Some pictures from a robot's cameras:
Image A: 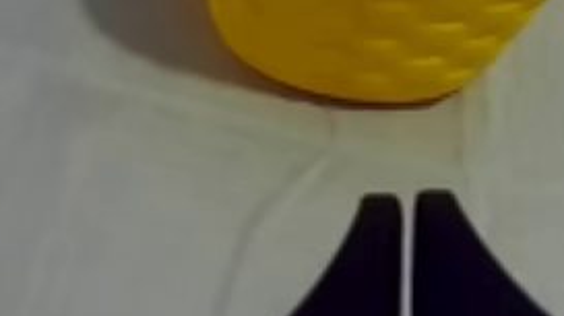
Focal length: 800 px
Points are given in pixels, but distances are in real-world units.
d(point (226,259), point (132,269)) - 0.038 metres
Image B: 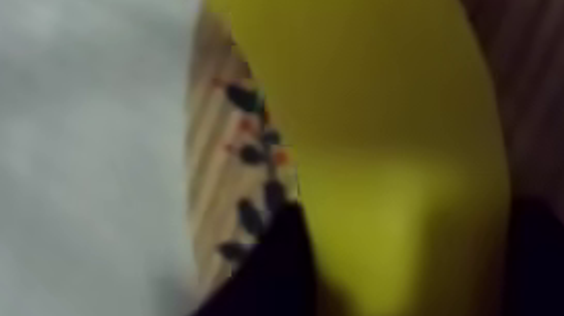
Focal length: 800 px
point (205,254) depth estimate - 0.199 metres
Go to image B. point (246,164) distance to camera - 0.187 metres
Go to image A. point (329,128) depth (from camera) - 0.377 metres
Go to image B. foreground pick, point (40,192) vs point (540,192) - point (540,192)
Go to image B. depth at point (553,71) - 0.160 metres
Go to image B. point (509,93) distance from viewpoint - 0.165 metres
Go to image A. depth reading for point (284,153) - 0.362 metres
